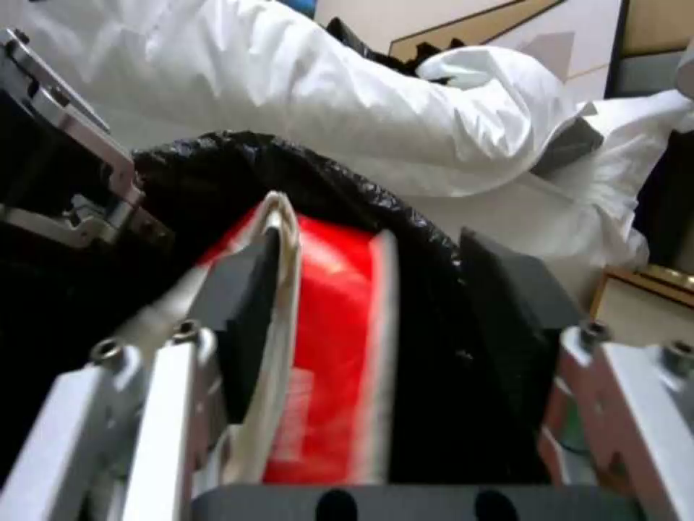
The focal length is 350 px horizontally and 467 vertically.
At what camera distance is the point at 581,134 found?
801 millimetres

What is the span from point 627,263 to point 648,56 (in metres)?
0.49

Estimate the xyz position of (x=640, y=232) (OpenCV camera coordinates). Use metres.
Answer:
(0.771, -0.053, 0.913)

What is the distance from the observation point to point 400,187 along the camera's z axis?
0.51 meters

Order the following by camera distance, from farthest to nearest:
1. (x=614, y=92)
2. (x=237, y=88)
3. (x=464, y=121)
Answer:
(x=614, y=92)
(x=464, y=121)
(x=237, y=88)

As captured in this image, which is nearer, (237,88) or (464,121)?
(237,88)

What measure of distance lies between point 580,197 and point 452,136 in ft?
1.51

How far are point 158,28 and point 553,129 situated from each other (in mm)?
666

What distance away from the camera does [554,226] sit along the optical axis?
2.337 feet

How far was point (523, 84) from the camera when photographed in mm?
679

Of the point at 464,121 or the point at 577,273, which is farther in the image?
the point at 577,273

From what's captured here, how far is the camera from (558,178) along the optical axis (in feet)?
2.72

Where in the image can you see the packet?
[325, 347]

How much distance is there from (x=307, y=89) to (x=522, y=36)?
1.21m

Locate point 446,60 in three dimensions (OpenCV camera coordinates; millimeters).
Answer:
(230, -346, 811)

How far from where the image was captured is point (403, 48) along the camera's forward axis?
2.10 metres

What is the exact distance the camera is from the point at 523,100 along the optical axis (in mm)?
659

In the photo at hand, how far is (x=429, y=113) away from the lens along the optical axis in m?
0.52
